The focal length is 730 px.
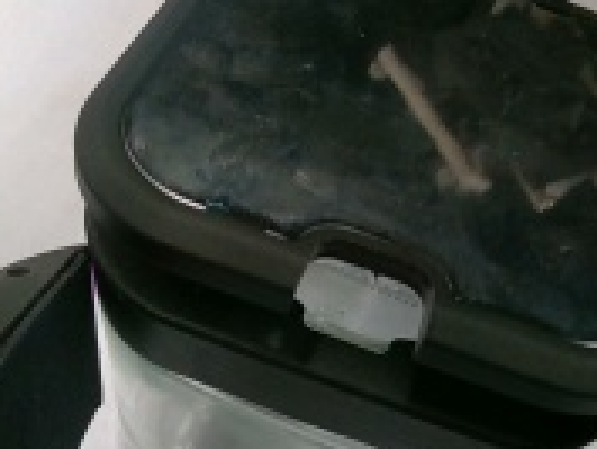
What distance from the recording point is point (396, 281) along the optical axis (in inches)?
3.58

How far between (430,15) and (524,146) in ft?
0.074

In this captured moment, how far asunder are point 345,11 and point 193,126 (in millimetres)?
28

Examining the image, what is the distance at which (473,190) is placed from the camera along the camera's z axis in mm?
84

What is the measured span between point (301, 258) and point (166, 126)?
2.2cm

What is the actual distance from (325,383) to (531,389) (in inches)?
1.02

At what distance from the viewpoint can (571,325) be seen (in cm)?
9.1

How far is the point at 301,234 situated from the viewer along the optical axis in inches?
3.53

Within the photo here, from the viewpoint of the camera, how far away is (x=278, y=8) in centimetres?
9.5

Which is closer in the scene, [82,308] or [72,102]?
[82,308]

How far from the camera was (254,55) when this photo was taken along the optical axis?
9.0 centimetres

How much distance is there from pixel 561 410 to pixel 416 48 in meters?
0.049

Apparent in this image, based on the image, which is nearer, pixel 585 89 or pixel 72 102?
pixel 585 89

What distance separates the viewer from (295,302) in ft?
0.307

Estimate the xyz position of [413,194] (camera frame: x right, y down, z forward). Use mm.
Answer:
(13, -3, 83)

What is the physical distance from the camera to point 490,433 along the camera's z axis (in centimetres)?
9.3

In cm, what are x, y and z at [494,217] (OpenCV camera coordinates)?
(2.3, -0.1, 8.6)

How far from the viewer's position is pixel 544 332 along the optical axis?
90 millimetres

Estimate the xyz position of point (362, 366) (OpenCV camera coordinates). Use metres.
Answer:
(0.008, 0.019, 0.095)

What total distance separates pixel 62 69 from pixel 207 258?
14.5 centimetres
